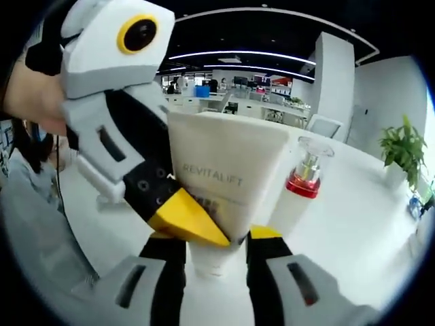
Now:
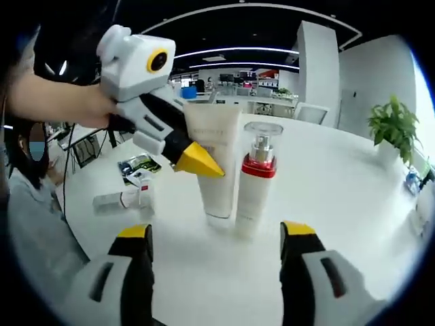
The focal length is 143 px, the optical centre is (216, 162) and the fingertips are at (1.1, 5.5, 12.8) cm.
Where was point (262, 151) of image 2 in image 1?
[310, 169]
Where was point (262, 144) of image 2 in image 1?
[312, 163]
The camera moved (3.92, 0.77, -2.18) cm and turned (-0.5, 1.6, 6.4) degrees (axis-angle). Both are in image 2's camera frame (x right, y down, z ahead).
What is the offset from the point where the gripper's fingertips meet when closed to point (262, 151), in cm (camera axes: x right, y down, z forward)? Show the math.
Match in image 1: (310, 169)
Lens distortion: too large to triangulate
Estimated depth: about 13.8 cm
Right of the camera: about 4.6 cm
Down from the camera: about -1.1 cm
From the fingertips = (right, down, depth) - fingertips = (4.6, -1.1, 13.8) - (1.1, 5.5, 12.8) = (3.5, -6.6, 1.0) cm
Between the fingers? no
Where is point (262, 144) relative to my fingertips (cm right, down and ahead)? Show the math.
Match in image 1: (312, 163)
Lens distortion: too large to triangulate
Estimated depth: about 13.5 cm
Right of the camera: about 4.5 cm
Down from the camera: about -1.7 cm
From the fingertips = (right, down, depth) - fingertips = (4.5, -1.7, 13.5) - (1.1, 5.5, 12.8) = (3.4, -7.2, 0.7) cm
Between the fingers? no
